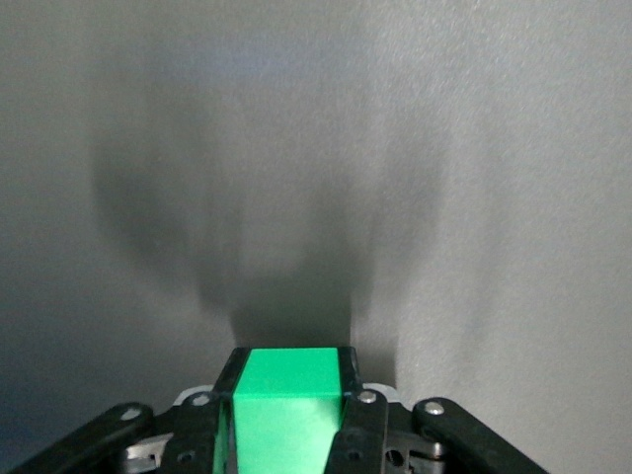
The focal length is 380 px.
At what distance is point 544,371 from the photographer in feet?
0.54

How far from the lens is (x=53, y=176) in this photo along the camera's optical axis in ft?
0.52

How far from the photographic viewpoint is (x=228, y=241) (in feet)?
0.53

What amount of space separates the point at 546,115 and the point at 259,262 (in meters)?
0.13

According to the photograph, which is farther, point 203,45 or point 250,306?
point 250,306

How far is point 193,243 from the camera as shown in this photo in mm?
163

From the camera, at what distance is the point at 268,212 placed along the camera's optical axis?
6.23 inches

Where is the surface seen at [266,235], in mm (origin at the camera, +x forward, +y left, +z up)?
(160, 22, 2)

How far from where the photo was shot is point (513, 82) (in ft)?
0.47

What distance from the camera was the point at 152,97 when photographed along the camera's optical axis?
0.15 m

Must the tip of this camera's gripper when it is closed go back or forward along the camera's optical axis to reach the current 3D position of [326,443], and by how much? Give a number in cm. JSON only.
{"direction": "back", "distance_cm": 4.4}

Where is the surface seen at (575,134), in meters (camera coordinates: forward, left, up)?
(0.145, -0.098, 0.041)

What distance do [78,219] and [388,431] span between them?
5.86 inches

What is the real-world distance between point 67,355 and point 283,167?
0.14 metres

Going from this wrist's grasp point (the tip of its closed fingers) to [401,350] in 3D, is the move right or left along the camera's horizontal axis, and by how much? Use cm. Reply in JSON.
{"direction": "right", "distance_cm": 4.6}

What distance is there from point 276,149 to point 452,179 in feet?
0.23

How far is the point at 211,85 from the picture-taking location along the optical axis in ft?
0.49

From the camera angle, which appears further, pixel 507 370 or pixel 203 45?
pixel 507 370

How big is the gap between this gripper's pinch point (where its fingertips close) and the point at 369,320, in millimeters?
43

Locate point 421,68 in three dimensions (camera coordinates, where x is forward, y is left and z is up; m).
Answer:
(0.143, -0.038, 0.065)

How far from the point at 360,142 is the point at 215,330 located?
0.336 ft

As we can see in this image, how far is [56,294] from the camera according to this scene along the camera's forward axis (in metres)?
0.17

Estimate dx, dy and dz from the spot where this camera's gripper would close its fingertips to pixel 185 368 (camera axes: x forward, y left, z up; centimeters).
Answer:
(1.1, 5.1, 0.3)

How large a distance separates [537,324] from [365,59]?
13.0 cm
